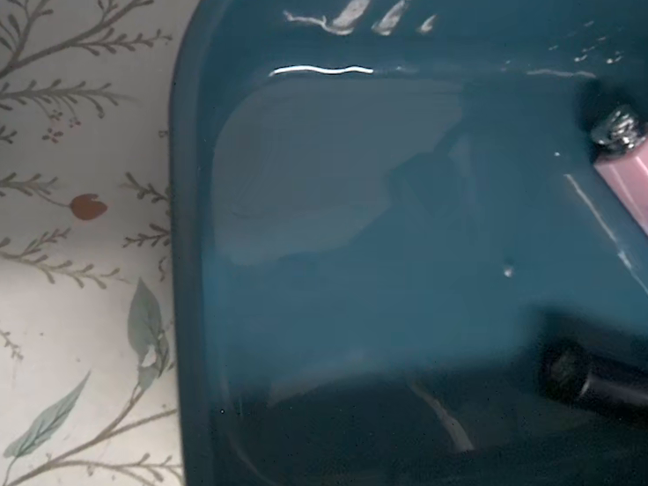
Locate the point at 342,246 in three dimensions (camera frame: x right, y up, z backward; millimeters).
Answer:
(5, -1, -191)

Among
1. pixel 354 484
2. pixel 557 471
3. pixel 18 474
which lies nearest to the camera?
pixel 18 474

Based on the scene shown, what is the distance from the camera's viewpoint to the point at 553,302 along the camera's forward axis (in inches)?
8.59

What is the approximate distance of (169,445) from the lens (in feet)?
0.575

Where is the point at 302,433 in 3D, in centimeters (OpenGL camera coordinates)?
(-0.8, -5.4, -18.5)

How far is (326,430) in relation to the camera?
187 mm

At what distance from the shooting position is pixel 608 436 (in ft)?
0.729

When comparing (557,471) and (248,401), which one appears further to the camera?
(557,471)

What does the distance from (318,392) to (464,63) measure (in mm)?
115

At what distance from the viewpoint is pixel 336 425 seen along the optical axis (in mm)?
189

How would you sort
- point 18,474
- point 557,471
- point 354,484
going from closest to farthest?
point 18,474, point 354,484, point 557,471

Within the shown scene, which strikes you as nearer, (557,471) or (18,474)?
(18,474)

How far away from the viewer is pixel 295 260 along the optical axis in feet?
0.609

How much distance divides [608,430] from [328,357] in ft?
0.348

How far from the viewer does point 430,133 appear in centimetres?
20.4

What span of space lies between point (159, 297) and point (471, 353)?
104 mm

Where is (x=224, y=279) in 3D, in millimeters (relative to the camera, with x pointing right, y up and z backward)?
(-31, -10, -177)

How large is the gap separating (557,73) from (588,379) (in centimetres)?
10.0

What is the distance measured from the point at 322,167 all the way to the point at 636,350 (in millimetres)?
132

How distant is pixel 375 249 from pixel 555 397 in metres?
0.079

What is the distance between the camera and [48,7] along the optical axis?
0.166 meters

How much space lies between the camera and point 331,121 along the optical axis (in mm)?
191
